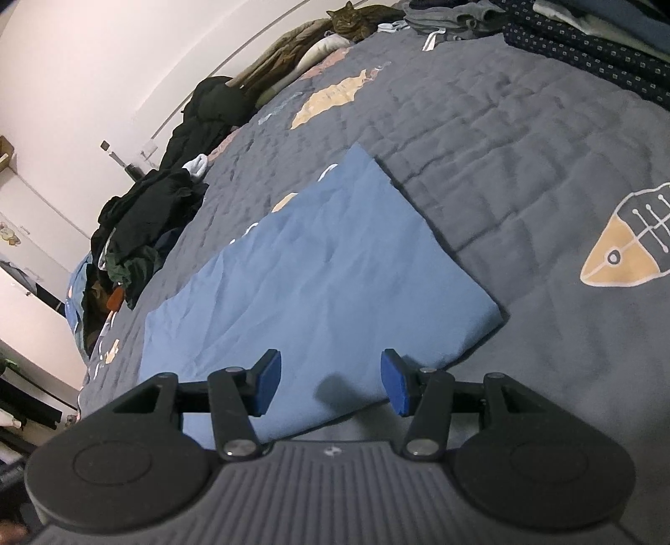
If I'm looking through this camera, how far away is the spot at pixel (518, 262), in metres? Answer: 0.154
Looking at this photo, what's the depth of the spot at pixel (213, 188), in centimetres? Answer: 72.3
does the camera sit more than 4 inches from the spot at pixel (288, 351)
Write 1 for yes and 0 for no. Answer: 1
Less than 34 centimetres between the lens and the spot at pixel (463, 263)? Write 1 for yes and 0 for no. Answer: 1
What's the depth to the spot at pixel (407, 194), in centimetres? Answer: 24.8
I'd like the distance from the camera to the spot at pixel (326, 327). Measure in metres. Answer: 0.206
